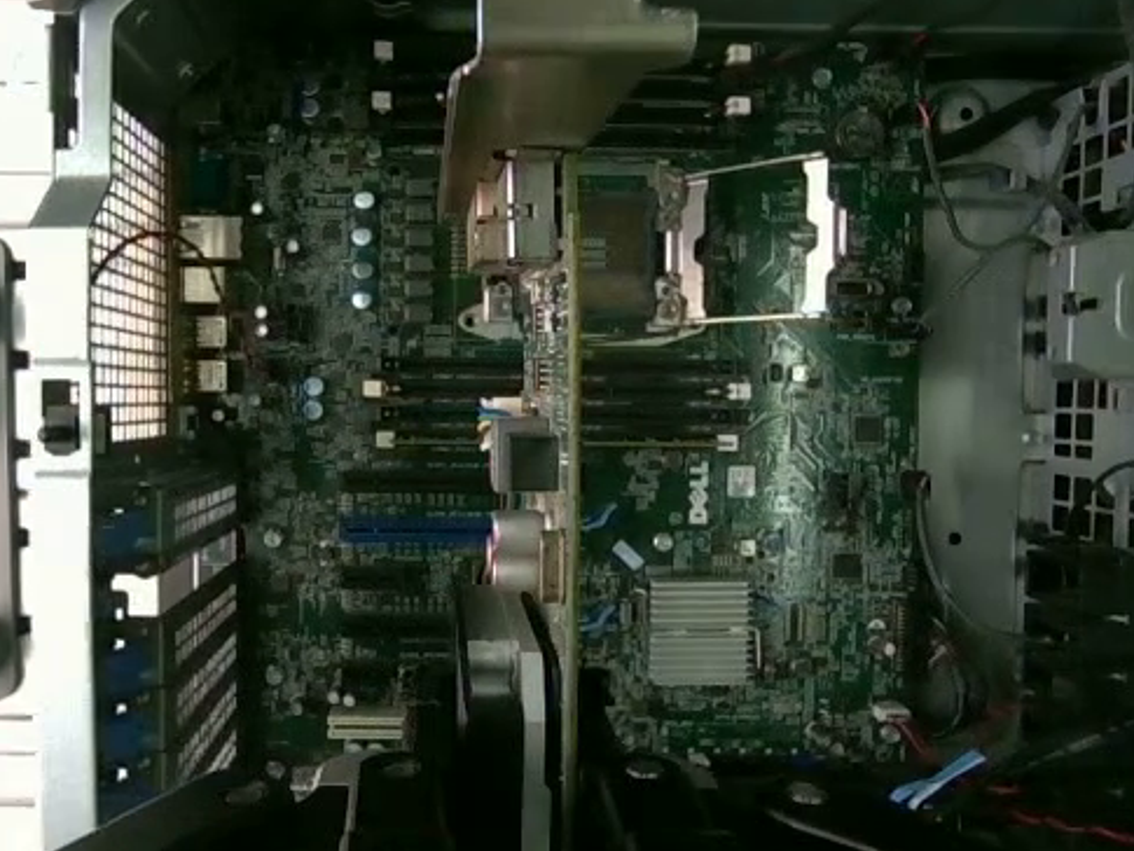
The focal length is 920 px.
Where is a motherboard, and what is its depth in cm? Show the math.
Pixel: (707, 351)
Endpoints: (203, 413), (916, 401)
Apparent span = sqrt((916 - 203)**2 + (413 - 401)**2) = 713 px
Real span ~ 29.8 cm
Depth = focal length * real span / apparent span = 920 * 29.8 / 713 = 38.5 cm
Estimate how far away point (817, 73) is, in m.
0.380
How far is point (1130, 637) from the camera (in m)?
0.315
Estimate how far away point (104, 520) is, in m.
0.267
